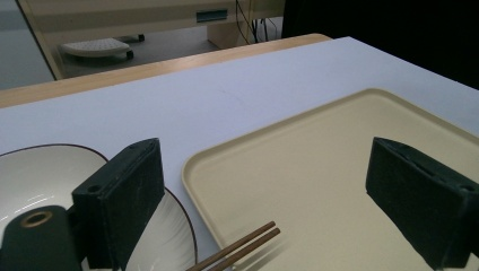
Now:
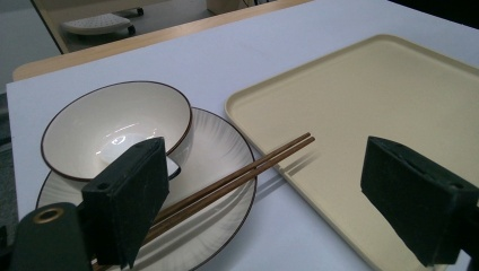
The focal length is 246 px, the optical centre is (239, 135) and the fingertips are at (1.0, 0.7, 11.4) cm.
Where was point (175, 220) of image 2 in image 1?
out of view
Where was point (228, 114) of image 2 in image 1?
[184, 182]
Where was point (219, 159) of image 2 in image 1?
[157, 248]
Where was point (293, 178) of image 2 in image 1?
out of view
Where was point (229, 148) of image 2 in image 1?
[173, 233]
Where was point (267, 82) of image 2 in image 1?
[238, 141]
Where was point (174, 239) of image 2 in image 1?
out of view
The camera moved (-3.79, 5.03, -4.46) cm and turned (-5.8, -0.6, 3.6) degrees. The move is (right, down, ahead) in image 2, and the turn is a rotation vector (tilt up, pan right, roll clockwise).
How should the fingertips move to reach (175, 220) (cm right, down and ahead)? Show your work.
Same point in image 1: out of view, so can't triangulate
Depth by eye ≈ 18.4 cm
Right of the camera = (x - centre x) × depth / focal length = (175 - 239) × 18.4 / 246 = -4.8 cm
Down from the camera = (y - centre y) × depth / focal length = (220 - 135) × 18.4 / 246 = 6.4 cm
Offset = (right, down, depth) - fingertips = (-4.8, 6.4, 18.4) - (1.0, 0.7, 11.4) = (-5.8, 5.7, 7.0) cm
Between the fingers? no
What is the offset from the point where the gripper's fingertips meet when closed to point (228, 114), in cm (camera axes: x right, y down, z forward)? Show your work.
Same point in image 1: (184, 182)
Lens distortion: small
Without the rotation = (184, 182) rotated by (5.8, 0.6, -3.6) degrees = (190, 160)
Shift in y = 160 - 114 = 46 px
Pixels from centre = 160 - 135 = 25 px
Depth = (focal length × move down - pixels from centre × move ahead) / shift = (246 × 5.03 - 25 × (-4.46)) / 46 = (1237.38 - (-111.5)) / 46 = 1348.88 / 46 = 29.3 cm
Right of the camera = (x - centre x) × depth / focal length = (228 - 239) × 29.3 / 246 = -1.3 cm
Down from the camera = (y - centre y) × depth / focal length = (114 - 135) × 29.3 / 246 = -2.5 cm
Offset = (right, down, depth) - fingertips = (-1.3, -2.5, 29.3) - (1.0, 0.7, 11.4) = (-2.3, -3.2, 17.9) cm
Between the fingers? no
